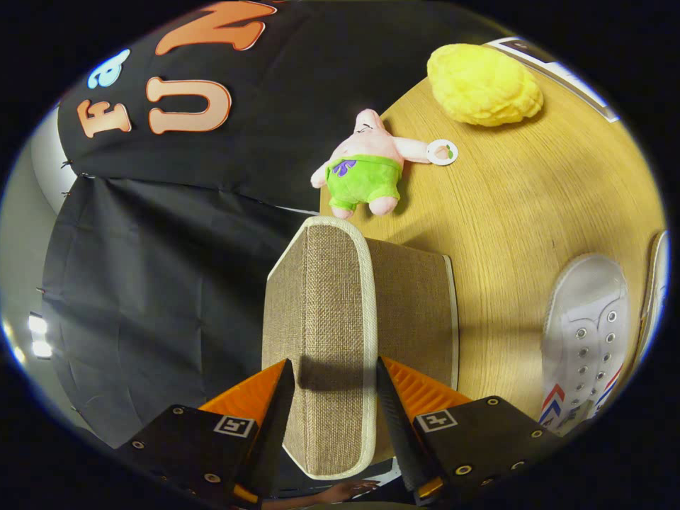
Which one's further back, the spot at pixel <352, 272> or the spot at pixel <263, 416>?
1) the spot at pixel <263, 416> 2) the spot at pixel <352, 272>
2) the spot at pixel <352, 272>

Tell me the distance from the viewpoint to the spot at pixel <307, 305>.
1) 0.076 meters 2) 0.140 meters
2) 0.140 meters

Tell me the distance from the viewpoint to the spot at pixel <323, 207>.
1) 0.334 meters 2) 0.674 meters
2) 0.674 meters

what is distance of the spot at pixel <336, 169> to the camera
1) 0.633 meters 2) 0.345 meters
2) 0.345 meters

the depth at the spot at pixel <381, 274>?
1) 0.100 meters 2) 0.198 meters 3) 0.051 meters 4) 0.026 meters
2) 0.198 meters

